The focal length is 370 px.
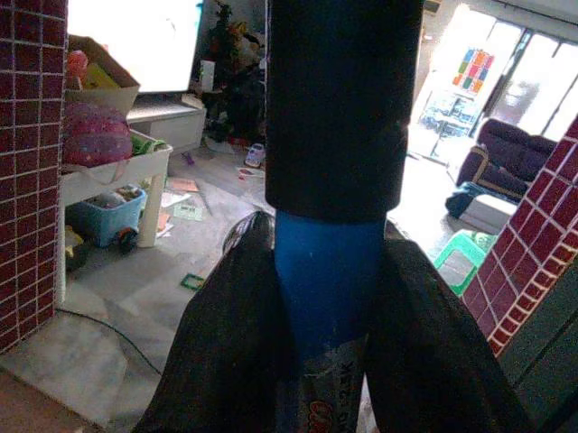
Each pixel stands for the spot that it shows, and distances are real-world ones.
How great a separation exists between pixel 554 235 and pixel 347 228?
50.7 centimetres

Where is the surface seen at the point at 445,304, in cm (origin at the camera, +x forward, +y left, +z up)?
(6.2, -2.7, -1.6)

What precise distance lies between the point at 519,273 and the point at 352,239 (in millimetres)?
531

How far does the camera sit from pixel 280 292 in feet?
0.221

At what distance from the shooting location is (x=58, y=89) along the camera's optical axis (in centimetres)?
71.2

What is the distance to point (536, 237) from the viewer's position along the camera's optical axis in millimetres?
490

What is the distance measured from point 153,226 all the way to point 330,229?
132.4 cm

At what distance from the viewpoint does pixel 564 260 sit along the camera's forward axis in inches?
16.49

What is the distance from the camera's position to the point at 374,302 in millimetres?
70

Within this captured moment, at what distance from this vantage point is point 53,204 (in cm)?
80.7

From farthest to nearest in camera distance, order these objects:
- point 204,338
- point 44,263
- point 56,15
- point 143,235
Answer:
point 143,235, point 44,263, point 56,15, point 204,338

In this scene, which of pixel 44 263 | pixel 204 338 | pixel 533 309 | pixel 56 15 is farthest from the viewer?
pixel 44 263

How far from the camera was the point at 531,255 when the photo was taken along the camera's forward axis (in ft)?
1.587

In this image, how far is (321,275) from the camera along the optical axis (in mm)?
64

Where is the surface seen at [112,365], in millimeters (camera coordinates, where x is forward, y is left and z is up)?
(899, 437, -378)

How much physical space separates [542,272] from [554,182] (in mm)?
144

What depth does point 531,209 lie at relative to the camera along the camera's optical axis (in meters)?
0.535

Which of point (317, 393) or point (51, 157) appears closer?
point (317, 393)

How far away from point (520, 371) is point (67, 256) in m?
1.093

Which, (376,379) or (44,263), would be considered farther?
(44,263)

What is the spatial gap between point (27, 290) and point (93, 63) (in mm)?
727

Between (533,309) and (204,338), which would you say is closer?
(204,338)

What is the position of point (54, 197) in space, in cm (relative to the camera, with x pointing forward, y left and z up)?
(80.2, 51.7, 3.4)
